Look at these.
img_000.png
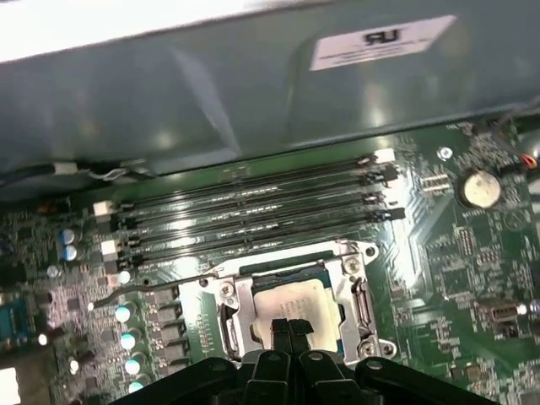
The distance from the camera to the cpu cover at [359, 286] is 7.1 inches.
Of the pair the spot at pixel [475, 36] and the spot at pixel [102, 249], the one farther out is the spot at pixel [102, 249].
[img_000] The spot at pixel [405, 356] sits 7.3 inches from the camera.
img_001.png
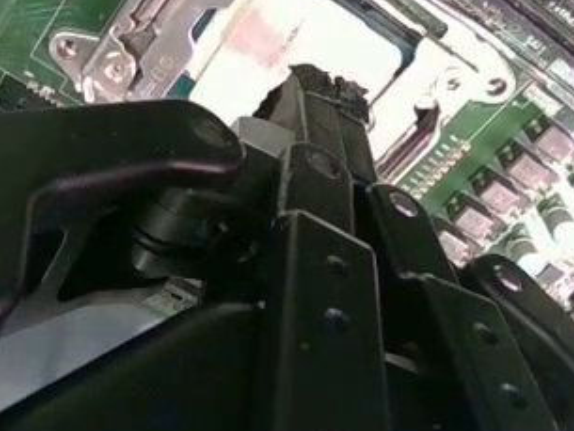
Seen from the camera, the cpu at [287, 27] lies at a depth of 6.8 inches.
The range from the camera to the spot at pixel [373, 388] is 3.0 inches.
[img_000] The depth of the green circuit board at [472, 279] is 7.4 inches.
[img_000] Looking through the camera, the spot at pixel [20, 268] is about 7.3 inches away.
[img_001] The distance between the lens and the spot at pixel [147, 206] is 4.1 inches.
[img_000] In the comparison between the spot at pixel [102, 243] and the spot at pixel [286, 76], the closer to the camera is the spot at pixel [286, 76].
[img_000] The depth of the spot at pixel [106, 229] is 6.7 inches.
